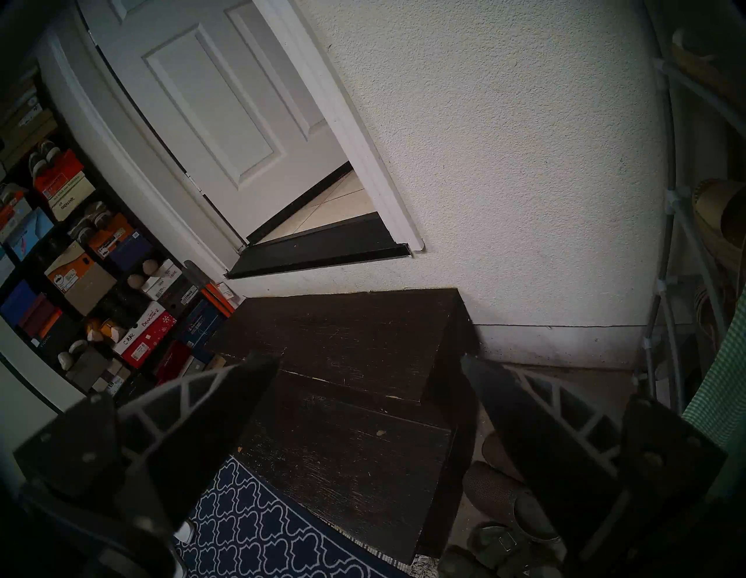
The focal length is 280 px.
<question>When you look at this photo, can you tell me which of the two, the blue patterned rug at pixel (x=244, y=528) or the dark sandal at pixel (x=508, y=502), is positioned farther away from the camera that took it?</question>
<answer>The blue patterned rug</answer>
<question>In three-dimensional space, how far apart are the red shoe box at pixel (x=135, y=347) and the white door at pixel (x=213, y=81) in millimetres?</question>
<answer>1111 mm</answer>
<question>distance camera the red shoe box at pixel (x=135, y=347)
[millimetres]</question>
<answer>1072 mm</answer>
